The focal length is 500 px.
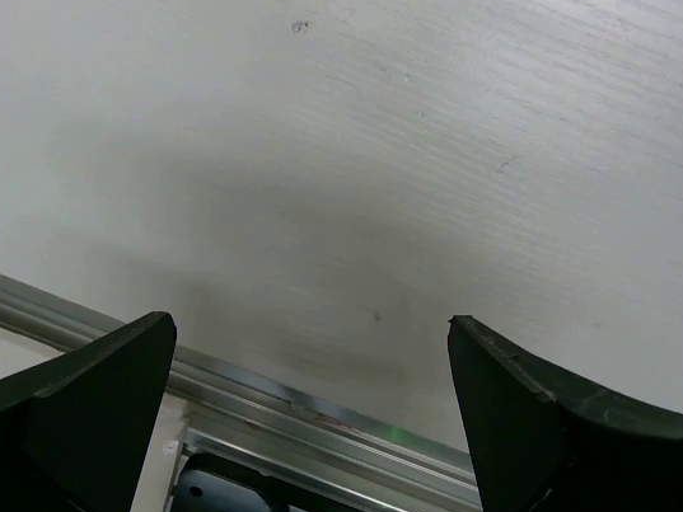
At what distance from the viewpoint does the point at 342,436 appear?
215mm

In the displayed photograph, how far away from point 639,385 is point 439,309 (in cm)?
7.8

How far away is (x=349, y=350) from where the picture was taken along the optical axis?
198mm

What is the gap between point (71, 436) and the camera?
0.09 meters

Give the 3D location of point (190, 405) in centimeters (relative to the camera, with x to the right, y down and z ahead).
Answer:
(-6.8, 6.7, 21.9)

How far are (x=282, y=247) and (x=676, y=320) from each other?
0.14m

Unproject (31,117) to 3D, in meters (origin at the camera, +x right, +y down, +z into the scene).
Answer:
(-0.115, -0.052, 0.181)

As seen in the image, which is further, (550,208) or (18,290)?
(18,290)

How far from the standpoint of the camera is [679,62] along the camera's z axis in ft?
0.48

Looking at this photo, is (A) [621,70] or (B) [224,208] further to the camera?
(B) [224,208]

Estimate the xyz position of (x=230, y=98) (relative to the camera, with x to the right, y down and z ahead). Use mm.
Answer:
(-37, -53, 168)

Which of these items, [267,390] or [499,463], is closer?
[499,463]

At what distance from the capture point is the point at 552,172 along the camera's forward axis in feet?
0.53

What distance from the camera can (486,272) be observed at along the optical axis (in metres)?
0.18

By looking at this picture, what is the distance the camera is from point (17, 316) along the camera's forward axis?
21.5cm

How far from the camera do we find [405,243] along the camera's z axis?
0.584 ft

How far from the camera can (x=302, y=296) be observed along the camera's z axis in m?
0.19

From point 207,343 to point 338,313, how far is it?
59 mm

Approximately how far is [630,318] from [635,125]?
0.07m

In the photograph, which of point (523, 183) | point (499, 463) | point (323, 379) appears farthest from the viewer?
point (323, 379)

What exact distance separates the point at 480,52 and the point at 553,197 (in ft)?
0.17

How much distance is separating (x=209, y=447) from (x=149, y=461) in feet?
0.10

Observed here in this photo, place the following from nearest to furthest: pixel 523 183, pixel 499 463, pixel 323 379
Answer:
1. pixel 499 463
2. pixel 523 183
3. pixel 323 379
